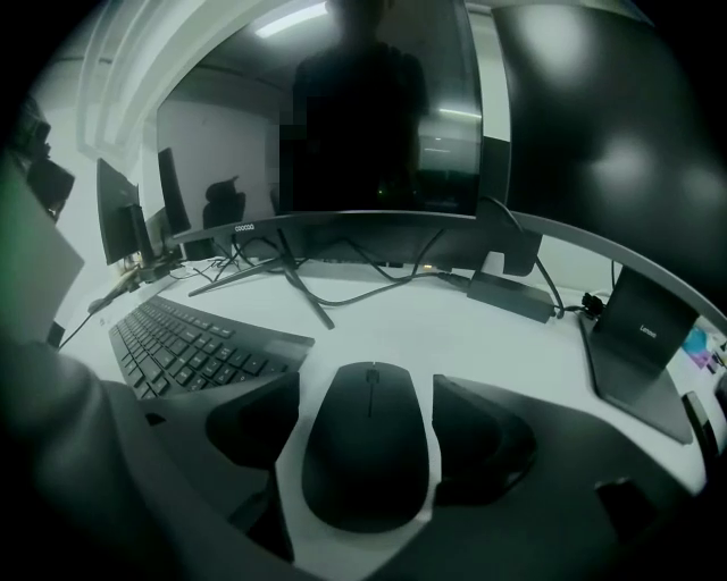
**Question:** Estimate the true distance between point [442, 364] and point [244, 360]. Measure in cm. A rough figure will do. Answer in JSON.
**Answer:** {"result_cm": 17}

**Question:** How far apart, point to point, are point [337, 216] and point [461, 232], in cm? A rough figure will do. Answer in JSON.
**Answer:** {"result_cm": 21}

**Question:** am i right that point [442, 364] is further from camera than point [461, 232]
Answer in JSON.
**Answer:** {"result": false}

